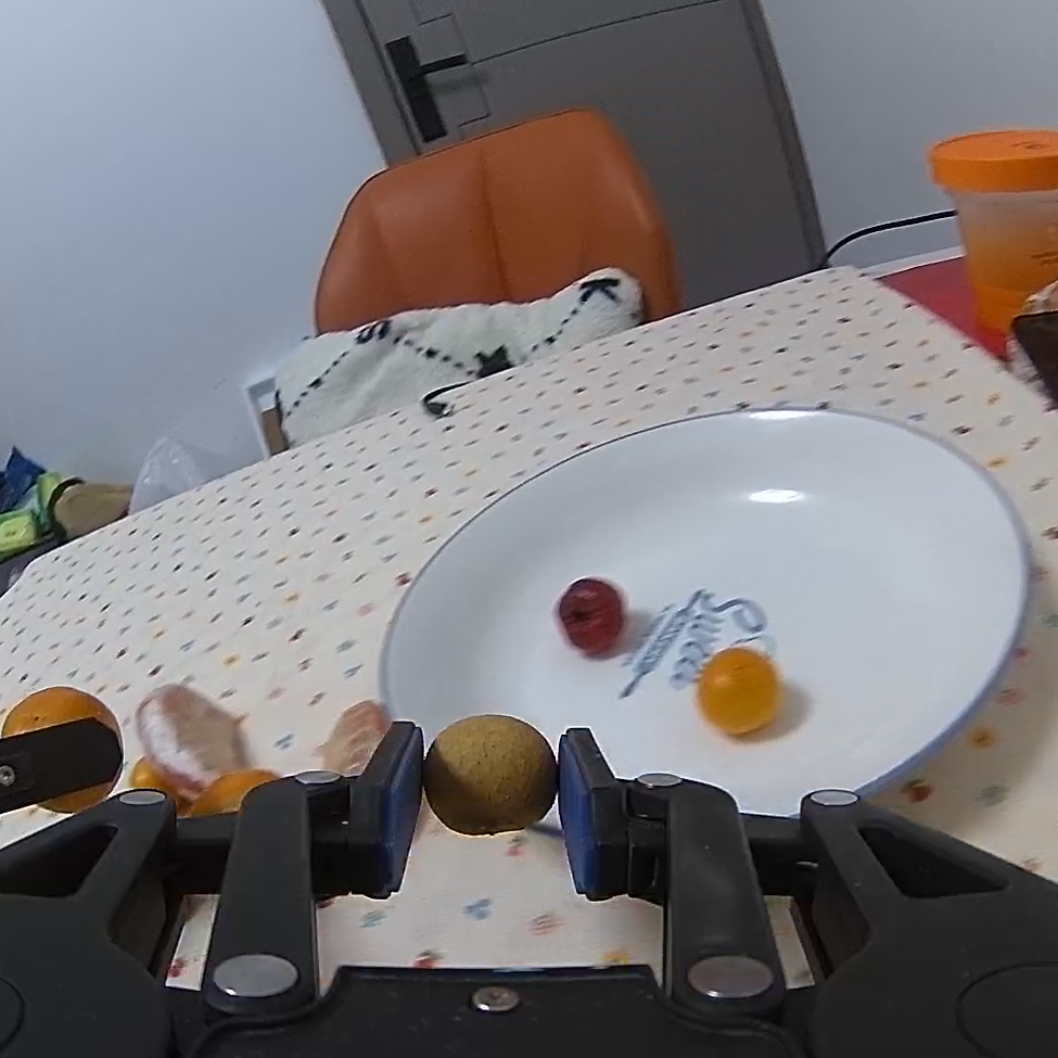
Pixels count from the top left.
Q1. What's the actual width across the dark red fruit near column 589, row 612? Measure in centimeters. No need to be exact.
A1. 2

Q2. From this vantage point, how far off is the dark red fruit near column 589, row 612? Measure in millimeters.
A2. 270

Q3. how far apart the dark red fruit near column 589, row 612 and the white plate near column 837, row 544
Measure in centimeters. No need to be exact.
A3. 9

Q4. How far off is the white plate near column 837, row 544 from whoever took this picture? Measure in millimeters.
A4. 270

